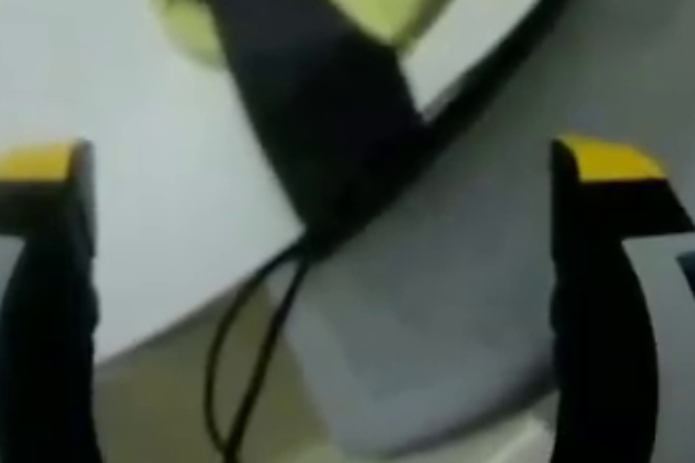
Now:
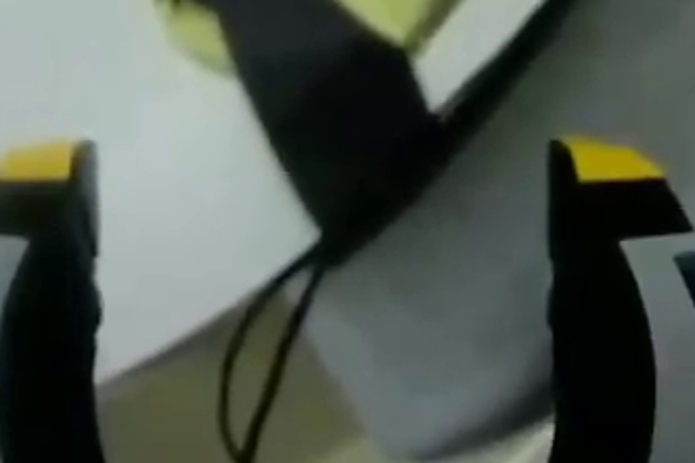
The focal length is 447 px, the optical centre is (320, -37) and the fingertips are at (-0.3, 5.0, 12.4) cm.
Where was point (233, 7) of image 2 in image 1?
[227, 1]
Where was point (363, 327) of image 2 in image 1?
[340, 327]
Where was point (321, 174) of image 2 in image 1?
[308, 172]
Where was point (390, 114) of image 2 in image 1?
[376, 113]
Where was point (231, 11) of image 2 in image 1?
[224, 5]
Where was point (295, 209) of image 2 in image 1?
[280, 203]
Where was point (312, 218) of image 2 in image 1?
[297, 214]
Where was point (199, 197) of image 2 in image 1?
[190, 191]
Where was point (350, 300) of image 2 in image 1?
[332, 298]
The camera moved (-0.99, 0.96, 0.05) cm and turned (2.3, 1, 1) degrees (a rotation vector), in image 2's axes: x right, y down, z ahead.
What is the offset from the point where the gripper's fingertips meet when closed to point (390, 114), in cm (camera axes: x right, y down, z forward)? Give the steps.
Same point in image 1: (376, 113)
Lens distortion: small
Corrected for the turn = (376, 113) rotated by (-2.3, -1, -1) degrees = (372, 132)
Shift in x = 372 - 390 = -18 px
Pixels from centre = 372 - 320 = 52 px
Depth = (focal length * move right - pixels from centre * move ahead) / shift = (447 * (-0.99) - 52 * 0.05) / (-18) = (-442.53 - 2.6) / (-18) = -445.13 / (-18) = 24.7 cm
Right of the camera: about 4.1 cm
Down from the camera: about 8.8 cm
Offset = (right, down, depth) - fingertips = (4.1, 8.8, 24.7) - (-0.3, 5.0, 12.4) = (4.4, 3.8, 12.3) cm
Between the fingers? no
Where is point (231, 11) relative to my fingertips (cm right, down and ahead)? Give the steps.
Same point in image 1: (224, 5)
Lens distortion: small
Corrected for the turn = (224, 5) rotated by (-2.3, -1, -1) degrees = (216, 25)
Shift in x = 216 - 231 = -15 px
Pixels from centre = 216 - 320 = -104 px
Depth = (focal length * move right - pixels from centre * move ahead) / shift = (447 * (-0.99) - (-104) * 0.05) / (-15) = (-442.53 - (-5.2)) / (-15) = -437.33 / (-15) = 29.2 cm
Right of the camera = (x - centre x) * depth / focal length = (231 - 320) * 29.2 / 447 = -5.8 cm
Down from the camera = (y - centre y) * depth / focal length = (11 - (-37)) * 29.2 / 447 = 3.1 cm
Offset = (right, down, depth) - fingertips = (-5.8, 3.1, 29.2) - (-0.3, 5.0, 12.4) = (-5.5, -1.9, 16.8) cm
Between the fingers? no
